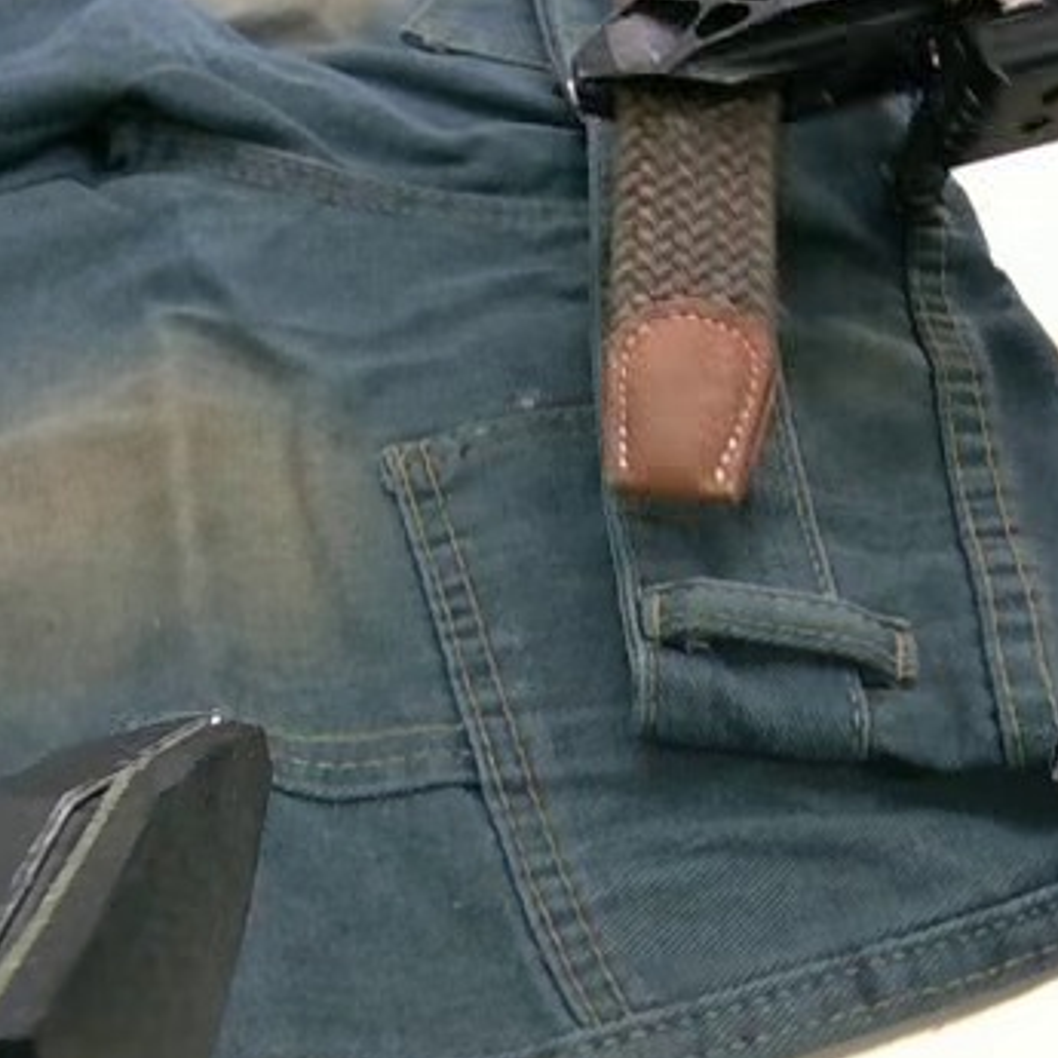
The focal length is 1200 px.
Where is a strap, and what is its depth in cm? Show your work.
Location: (694, 265)
Endpoints: (686, 497), (697, 96)
Span in the image = √((697 − 686)² + (497 − 96)²) = 401 px
Actual span ≈ 7.1 cm
Depth = focal length × actual span ÷ span in the image = 1200 × 7.1 ÷ 401 = 21.2 cm
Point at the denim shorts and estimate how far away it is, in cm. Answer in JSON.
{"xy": [142, 381], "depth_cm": 25.1}
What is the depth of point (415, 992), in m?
0.185
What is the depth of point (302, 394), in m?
0.248
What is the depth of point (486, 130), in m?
0.283
